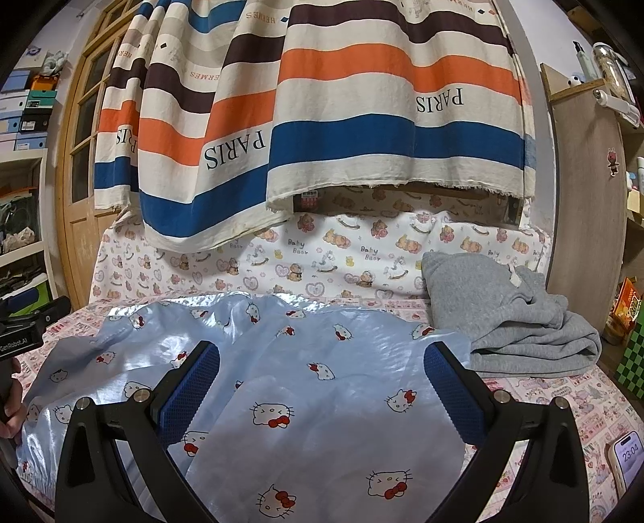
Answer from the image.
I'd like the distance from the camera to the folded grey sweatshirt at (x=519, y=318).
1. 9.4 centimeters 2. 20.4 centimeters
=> 2
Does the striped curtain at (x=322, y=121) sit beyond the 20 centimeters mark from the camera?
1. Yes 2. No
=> 1
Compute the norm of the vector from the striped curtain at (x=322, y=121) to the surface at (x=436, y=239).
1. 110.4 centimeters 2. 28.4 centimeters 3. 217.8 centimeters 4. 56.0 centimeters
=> 2
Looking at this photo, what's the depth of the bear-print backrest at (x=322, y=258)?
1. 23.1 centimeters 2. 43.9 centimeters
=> 2
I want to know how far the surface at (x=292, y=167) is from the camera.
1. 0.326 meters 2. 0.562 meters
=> 1
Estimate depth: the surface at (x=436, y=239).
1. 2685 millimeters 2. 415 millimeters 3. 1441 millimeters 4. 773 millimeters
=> 2
